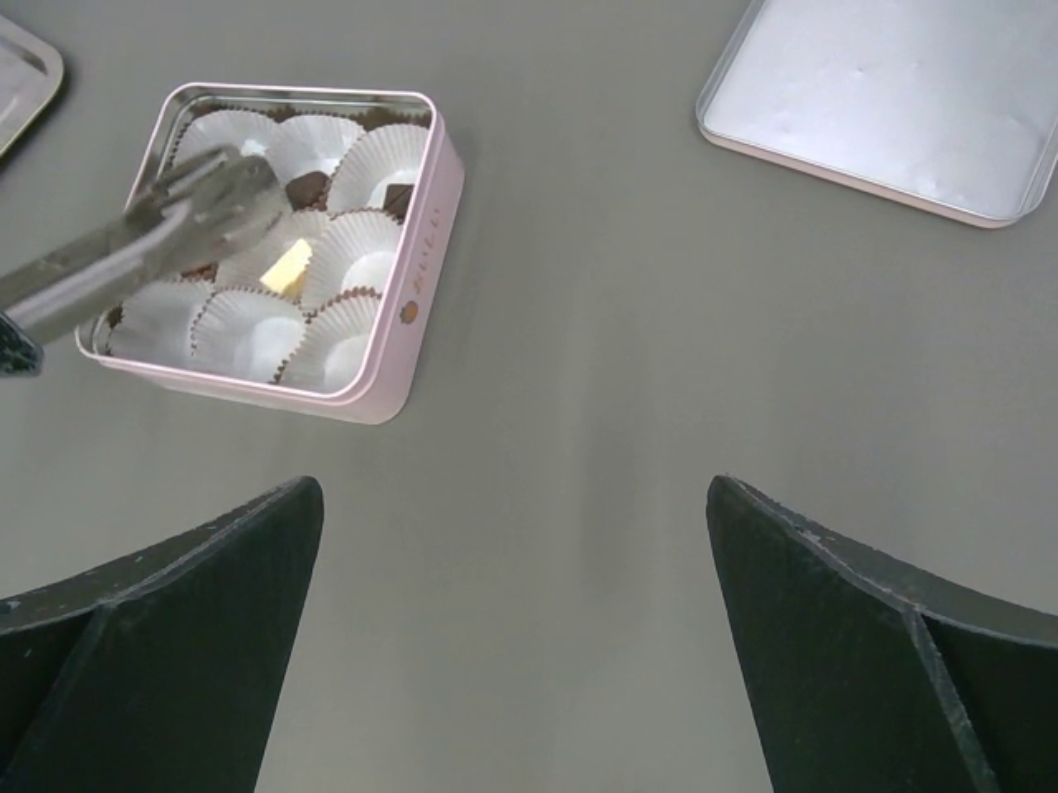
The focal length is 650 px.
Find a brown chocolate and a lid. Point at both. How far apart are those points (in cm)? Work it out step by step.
Brown chocolate: pixel (306, 189), depth ≈ 40.0 cm
Lid: pixel (919, 103), depth ≈ 35.6 cm
Difference across the image ≈ 35.7 cm
Depth difference = 40.0 − 35.6 = 4.4 cm
Straight-line distance = √(difference across the image² + depth difference²) = √(35.7² + 4.4²) = 36.0 cm
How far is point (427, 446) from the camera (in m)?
0.358
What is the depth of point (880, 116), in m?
0.358
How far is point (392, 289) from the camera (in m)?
0.332
